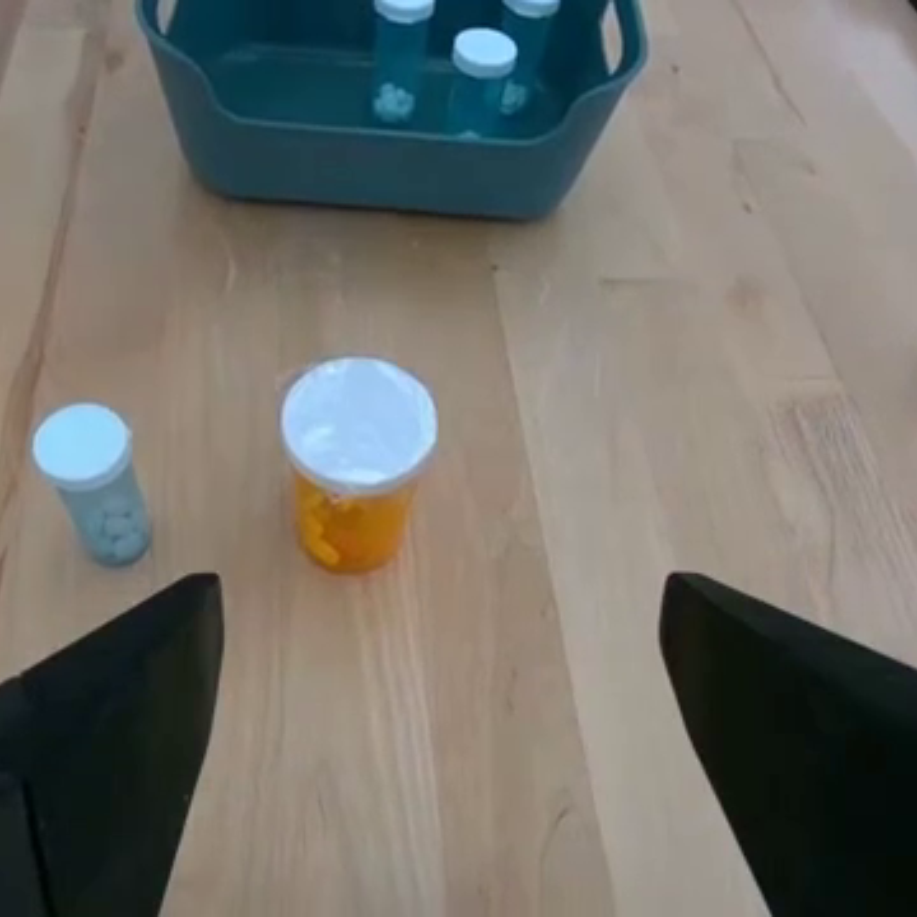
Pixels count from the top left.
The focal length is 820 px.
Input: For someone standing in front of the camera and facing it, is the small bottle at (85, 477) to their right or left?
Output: right
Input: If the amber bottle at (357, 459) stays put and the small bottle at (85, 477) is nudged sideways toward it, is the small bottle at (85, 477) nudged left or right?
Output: right
